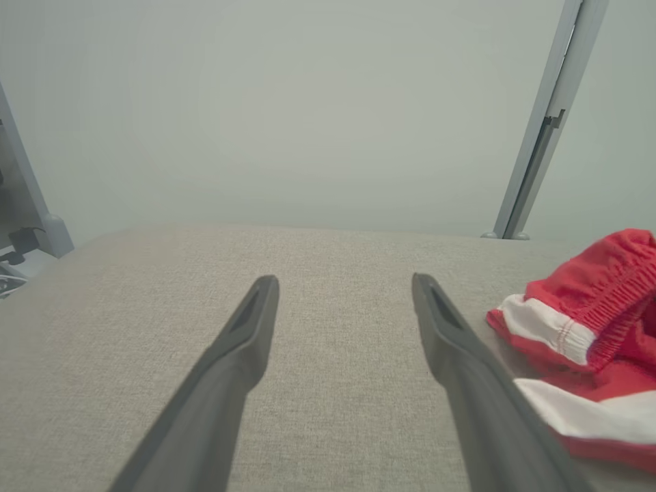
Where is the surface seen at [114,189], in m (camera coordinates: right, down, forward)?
(-0.431, -0.113, 0.704)

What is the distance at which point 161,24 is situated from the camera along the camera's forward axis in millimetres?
556

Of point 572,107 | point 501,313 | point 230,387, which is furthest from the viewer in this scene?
point 572,107

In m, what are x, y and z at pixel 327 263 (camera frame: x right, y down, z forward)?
(0.000, 0.019, 0.355)

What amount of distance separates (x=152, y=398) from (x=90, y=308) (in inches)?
5.12

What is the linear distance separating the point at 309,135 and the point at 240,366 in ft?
2.00

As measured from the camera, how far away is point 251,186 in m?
0.69

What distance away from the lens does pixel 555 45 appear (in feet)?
1.79

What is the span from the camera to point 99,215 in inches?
28.96

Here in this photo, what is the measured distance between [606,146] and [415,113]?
0.39 meters

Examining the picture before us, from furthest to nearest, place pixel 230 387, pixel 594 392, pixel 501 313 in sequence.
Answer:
1. pixel 501 313
2. pixel 594 392
3. pixel 230 387

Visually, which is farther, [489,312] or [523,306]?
[489,312]

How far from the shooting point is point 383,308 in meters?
0.28

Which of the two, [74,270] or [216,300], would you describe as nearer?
[216,300]

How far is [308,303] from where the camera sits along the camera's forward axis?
0.29 m

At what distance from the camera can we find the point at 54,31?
56.3 cm

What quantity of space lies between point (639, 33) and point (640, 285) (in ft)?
2.07

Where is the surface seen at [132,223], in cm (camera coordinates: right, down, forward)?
(-41.7, -4.7, 74.3)

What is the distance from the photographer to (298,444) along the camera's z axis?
7.31 inches

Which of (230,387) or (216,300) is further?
(216,300)

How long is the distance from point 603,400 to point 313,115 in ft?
1.92

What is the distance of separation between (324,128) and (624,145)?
592mm

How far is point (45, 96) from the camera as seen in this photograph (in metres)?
0.61
